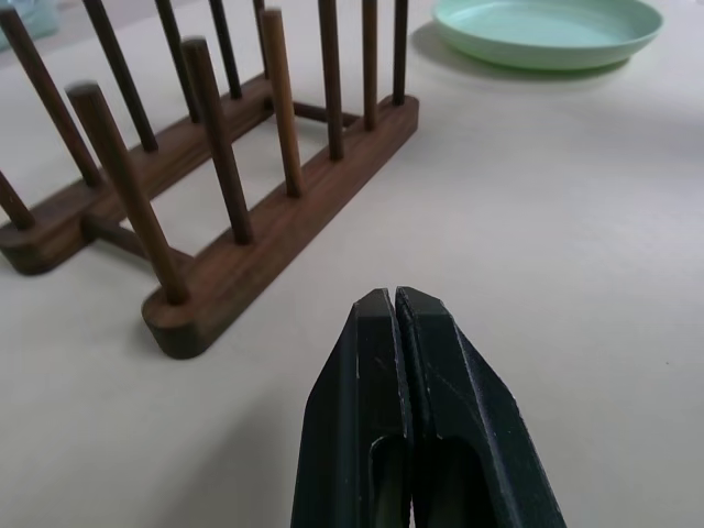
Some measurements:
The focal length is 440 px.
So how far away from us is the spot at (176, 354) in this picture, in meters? 0.159 m
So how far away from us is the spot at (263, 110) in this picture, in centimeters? 29.6 cm
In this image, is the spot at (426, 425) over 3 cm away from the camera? yes
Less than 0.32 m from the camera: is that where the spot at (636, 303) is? yes
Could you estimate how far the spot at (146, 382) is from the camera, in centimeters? 15.5 cm
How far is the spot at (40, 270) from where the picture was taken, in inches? 7.8 in
